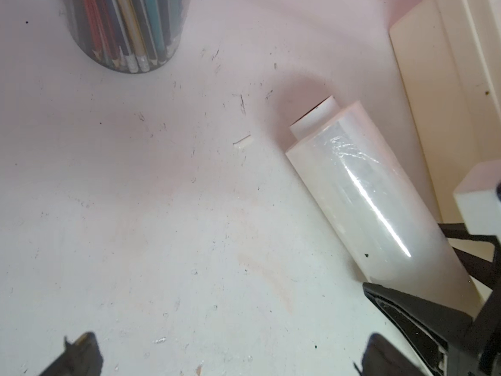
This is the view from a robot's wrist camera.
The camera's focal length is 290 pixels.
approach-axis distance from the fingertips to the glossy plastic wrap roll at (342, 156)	5.4 in
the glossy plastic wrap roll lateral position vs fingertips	3.3 in right
